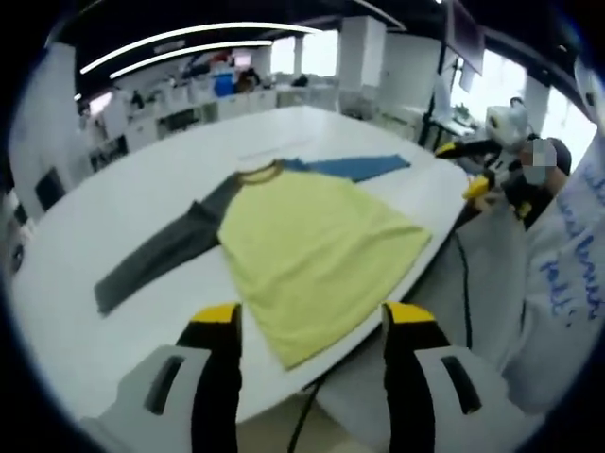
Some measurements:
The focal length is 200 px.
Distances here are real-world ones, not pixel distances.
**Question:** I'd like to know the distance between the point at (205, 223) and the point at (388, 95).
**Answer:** Somewhere around 520.0 centimetres.

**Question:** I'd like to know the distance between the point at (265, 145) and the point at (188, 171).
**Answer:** Somewhere around 28.2 centimetres.

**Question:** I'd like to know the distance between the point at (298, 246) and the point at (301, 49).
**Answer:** Somewhere around 595.3 centimetres.

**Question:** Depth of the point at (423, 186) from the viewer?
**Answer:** It's 52.5 centimetres away.

